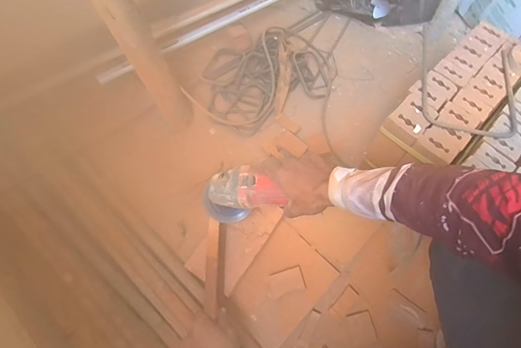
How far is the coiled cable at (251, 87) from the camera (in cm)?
84.7
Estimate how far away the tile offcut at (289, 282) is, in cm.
65.7
